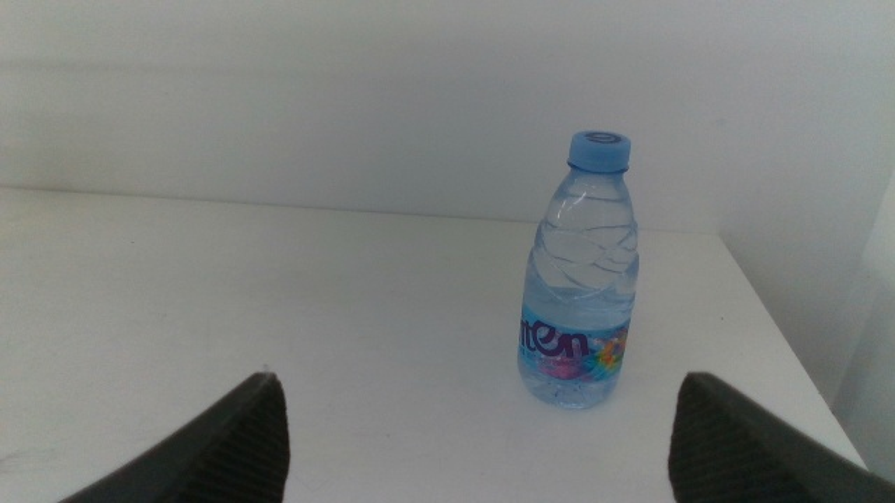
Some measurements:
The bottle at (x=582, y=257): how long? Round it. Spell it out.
Sixteen centimetres.
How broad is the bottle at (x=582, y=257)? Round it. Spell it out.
Six centimetres.
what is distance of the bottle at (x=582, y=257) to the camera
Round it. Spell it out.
Thirty-five centimetres.
